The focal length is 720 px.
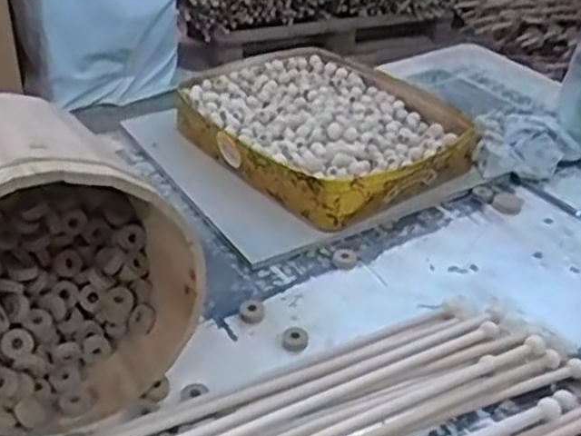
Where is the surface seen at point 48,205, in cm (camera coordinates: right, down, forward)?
(-21.4, -1.1, 64.4)

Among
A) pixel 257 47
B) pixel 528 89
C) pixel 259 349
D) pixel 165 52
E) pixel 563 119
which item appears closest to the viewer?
pixel 259 349

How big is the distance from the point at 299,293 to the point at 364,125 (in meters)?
0.29

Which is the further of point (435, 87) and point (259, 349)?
point (435, 87)

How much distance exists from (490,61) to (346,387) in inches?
32.15

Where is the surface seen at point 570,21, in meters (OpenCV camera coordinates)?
(0.612, -0.429, 1.578)

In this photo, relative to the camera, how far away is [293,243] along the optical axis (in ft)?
2.67

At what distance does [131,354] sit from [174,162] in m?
0.36

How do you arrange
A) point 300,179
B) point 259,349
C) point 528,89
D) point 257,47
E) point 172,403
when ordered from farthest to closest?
point 257,47
point 528,89
point 300,179
point 259,349
point 172,403

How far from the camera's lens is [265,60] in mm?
1107

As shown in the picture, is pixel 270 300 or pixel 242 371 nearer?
pixel 242 371

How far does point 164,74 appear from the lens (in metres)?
2.50

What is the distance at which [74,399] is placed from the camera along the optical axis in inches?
23.70

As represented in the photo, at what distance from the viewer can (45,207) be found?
64.3 centimetres

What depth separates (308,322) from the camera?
2.318 feet

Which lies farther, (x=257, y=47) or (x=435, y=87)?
(x=257, y=47)

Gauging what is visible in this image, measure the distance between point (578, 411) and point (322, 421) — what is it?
0.21 meters

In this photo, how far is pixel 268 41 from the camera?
2.83 m

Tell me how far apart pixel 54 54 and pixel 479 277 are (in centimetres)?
180.6

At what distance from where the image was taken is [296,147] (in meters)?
0.91

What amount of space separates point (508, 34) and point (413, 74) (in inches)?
24.73

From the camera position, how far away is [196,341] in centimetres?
69.4

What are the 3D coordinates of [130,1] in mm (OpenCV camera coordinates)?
(-489, -661, 2222)
